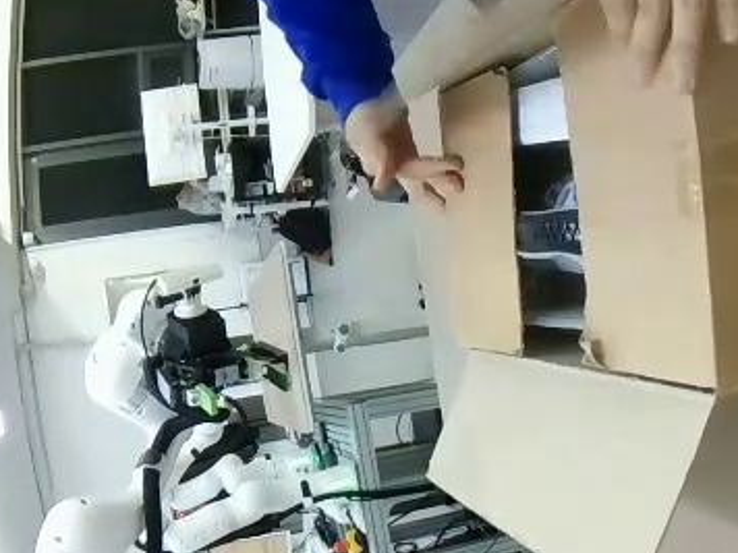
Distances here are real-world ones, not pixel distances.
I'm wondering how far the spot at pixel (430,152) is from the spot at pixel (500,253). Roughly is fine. 407 mm
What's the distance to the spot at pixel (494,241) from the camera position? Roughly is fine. 656 mm
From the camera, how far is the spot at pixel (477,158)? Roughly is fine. 679 mm
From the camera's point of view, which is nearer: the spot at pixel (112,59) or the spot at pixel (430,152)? The spot at pixel (430,152)
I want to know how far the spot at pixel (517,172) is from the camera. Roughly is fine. 668 mm
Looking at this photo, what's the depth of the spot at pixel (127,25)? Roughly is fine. 4993 mm
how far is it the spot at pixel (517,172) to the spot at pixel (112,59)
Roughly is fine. 4955 mm
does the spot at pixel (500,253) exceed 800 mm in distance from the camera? No
